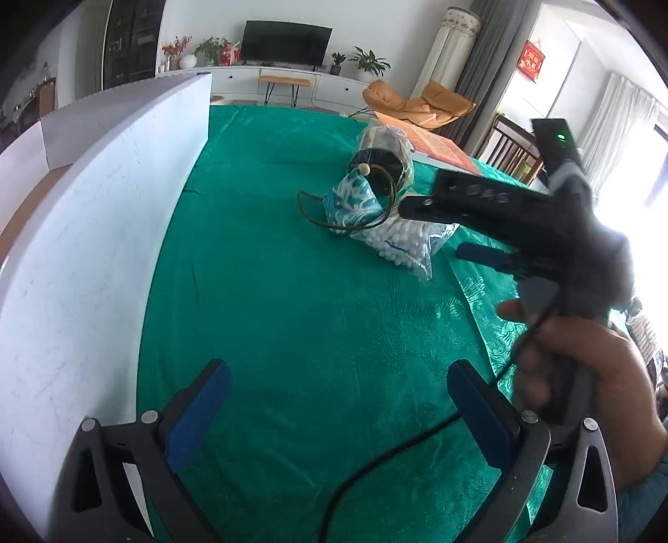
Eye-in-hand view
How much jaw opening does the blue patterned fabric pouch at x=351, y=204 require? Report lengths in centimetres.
4.0
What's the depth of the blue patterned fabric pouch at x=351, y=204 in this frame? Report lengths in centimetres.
18.4
